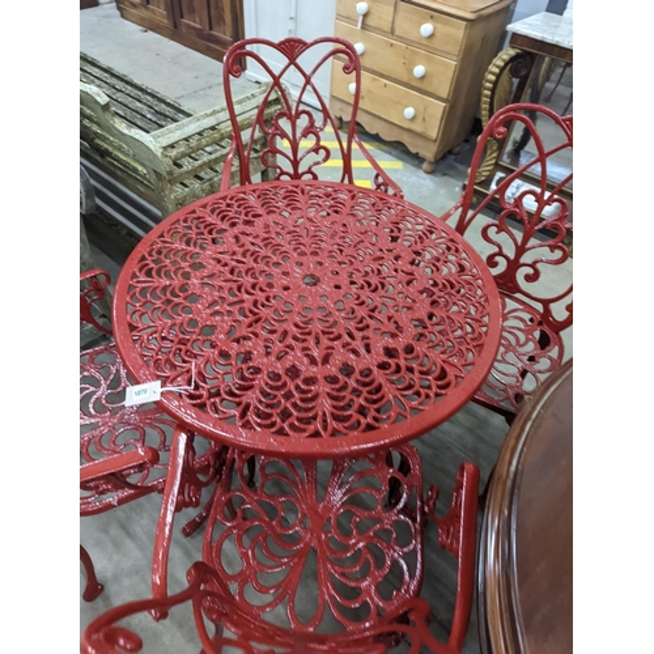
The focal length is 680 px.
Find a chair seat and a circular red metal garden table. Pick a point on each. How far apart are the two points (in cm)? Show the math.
Chair seat: at (321, 540), depth ≈ 106.4 cm
Circular red metal garden table: at (308, 319), depth ≈ 109.5 cm
Gap across the image ≈ 34.9 cm
Depth gap = 109.5 - 106.4 = 3.1 cm
Straight-line distance = √(gap across the image² + depth gap²) = √(34.9² + 3.1²) = 35.0 cm
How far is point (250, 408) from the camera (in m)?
0.985
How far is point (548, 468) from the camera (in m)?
0.859
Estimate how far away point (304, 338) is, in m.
1.063
